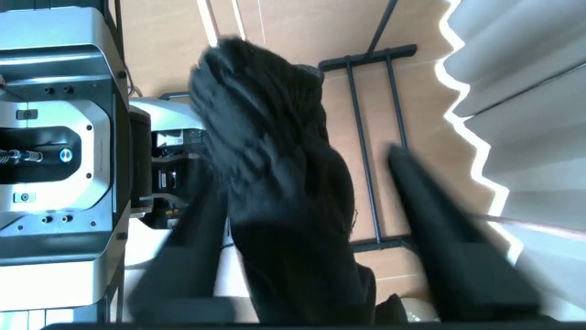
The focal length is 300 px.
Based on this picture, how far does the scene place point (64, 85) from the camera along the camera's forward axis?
377 mm

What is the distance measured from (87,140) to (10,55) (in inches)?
5.75

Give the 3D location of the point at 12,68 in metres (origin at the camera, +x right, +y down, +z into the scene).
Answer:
(-0.358, -0.125, 0.369)

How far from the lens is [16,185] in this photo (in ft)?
1.18

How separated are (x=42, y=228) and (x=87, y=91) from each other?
0.18m

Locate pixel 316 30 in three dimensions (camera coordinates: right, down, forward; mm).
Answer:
(101, -554, 1201)

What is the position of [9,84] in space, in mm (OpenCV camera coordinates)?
(-369, -106, 377)

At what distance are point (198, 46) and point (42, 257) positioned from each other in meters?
1.03

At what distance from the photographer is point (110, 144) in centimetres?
38.2

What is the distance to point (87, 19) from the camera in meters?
0.36

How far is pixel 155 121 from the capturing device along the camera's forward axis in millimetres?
956

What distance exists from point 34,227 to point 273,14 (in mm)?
1122

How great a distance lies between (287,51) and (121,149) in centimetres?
95.5

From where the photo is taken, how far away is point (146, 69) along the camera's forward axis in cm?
118.5

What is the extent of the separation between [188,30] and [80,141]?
38.86 inches

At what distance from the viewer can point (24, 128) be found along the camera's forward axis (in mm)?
363

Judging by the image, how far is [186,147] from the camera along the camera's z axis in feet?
3.31

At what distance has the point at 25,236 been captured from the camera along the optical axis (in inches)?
14.43
